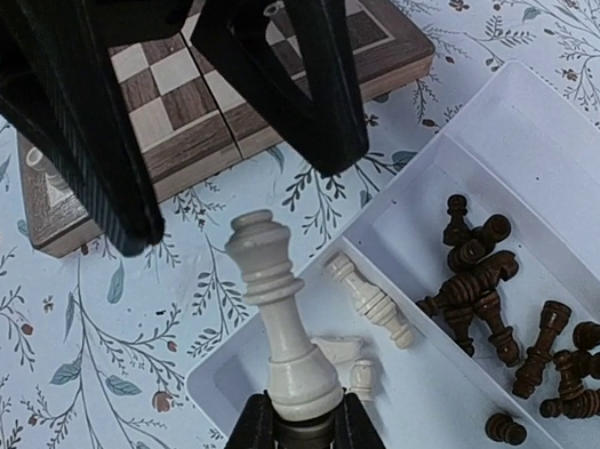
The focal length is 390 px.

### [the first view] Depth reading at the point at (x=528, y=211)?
18.1 cm

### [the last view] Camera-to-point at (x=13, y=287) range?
21.8 cm

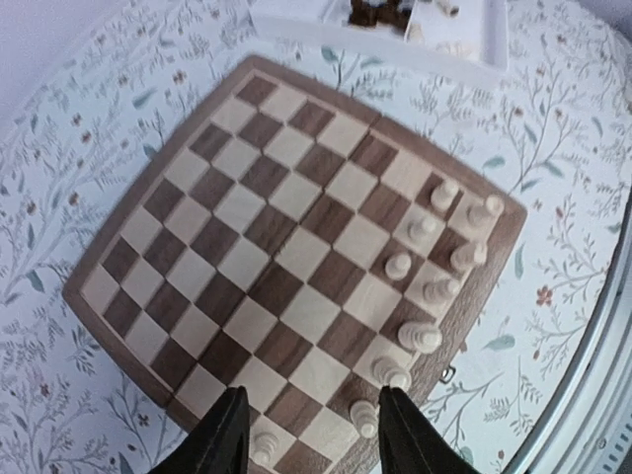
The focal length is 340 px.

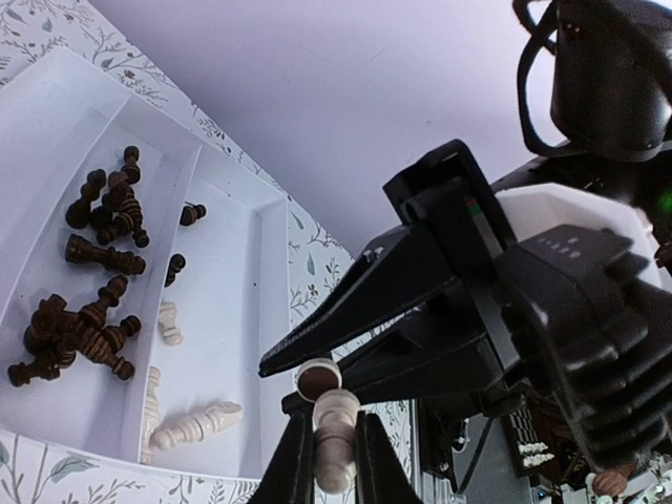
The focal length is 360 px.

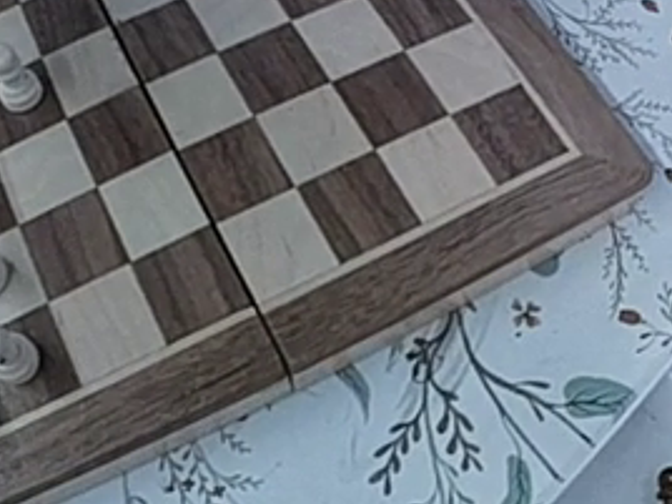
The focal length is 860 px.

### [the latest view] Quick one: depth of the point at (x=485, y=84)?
29.3 cm

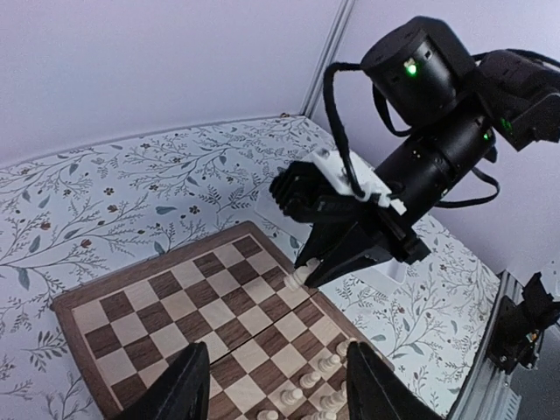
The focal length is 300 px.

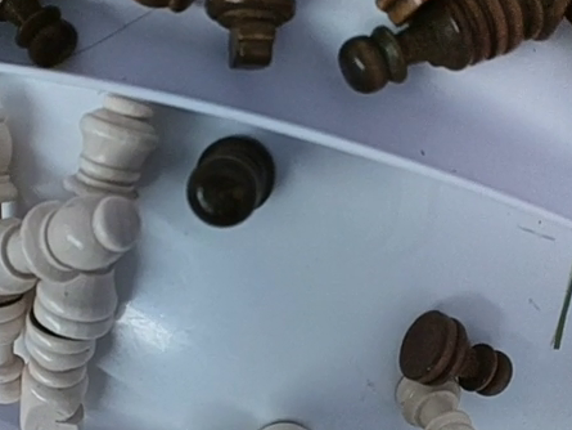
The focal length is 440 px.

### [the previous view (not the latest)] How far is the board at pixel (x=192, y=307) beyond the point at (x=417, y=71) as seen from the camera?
13.5 cm

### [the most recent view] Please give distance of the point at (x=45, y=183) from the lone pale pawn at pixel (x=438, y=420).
9.9 cm

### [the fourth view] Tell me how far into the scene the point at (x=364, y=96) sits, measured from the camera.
29.0 cm

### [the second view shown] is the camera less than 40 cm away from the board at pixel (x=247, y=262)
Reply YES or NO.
YES

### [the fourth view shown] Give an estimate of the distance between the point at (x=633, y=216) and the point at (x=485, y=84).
7.3 cm

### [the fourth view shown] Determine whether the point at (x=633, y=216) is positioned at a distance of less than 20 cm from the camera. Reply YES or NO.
NO

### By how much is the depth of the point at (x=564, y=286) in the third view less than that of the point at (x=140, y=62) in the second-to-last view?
42.8 cm

